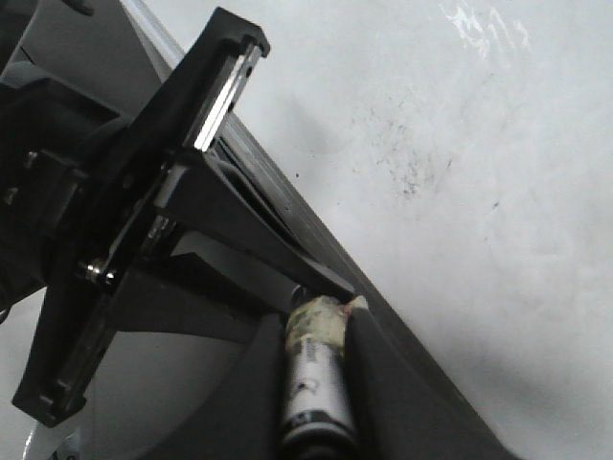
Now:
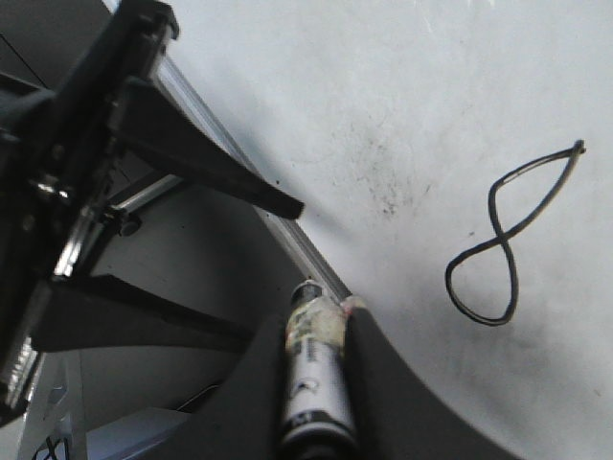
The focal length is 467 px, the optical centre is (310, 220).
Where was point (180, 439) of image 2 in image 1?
on the gripper
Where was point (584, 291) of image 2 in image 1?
out of view
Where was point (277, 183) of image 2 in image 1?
[296, 176]
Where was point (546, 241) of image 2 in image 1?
[574, 203]
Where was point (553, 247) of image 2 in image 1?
[581, 209]
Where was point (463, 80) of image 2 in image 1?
[483, 50]
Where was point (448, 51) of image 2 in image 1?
[468, 23]
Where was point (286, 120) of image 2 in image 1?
[308, 112]
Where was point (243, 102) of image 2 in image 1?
[266, 100]
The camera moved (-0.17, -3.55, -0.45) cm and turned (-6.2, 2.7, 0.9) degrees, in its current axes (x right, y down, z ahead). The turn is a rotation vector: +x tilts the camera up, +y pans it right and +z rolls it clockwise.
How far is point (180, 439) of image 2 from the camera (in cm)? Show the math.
Same point in image 1: it moves with the camera, so can't triangulate
Depth by eye: about 6.5 cm
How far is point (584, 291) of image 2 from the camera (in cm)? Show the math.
Same point in image 1: out of view, so can't triangulate
Depth by eye: about 17.8 cm
